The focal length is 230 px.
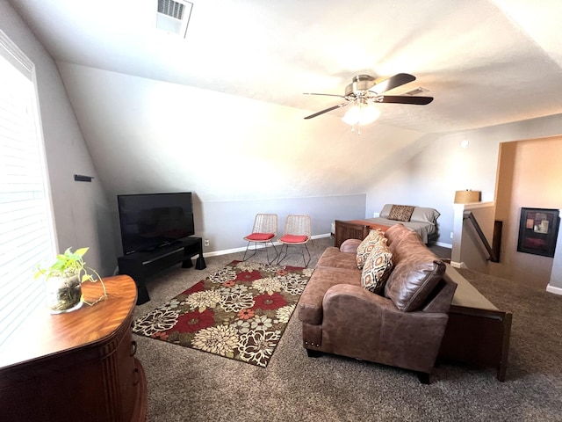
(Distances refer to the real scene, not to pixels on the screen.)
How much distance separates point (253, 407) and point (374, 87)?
2497 millimetres

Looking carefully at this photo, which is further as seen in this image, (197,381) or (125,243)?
(125,243)

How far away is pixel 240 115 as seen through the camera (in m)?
3.00

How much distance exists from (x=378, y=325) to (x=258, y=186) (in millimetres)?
3283

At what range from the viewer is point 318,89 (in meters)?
2.56

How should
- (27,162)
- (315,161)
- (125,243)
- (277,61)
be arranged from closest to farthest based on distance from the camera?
1. (27,162)
2. (277,61)
3. (125,243)
4. (315,161)

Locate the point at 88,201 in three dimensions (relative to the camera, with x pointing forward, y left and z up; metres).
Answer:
(2.60, 2.16, 0.10)

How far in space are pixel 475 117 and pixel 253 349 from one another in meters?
4.55

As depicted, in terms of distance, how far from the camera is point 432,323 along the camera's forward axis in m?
1.50

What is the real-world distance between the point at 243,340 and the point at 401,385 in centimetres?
126

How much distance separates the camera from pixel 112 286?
1403mm

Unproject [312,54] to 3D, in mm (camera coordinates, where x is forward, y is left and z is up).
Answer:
(1847, -248, 1247)

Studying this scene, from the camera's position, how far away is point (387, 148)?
4.82 meters

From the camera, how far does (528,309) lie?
254 centimetres

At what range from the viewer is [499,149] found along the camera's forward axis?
4.23m

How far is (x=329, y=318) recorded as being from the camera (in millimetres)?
1711

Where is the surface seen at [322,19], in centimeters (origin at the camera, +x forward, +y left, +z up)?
(147, -26, 121)

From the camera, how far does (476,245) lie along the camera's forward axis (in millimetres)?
4309

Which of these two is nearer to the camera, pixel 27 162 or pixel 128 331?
pixel 128 331

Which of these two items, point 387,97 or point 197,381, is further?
point 387,97

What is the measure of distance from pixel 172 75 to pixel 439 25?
2203 millimetres

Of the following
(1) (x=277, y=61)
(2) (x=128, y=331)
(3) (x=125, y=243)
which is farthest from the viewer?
(3) (x=125, y=243)

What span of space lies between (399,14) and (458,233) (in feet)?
12.1
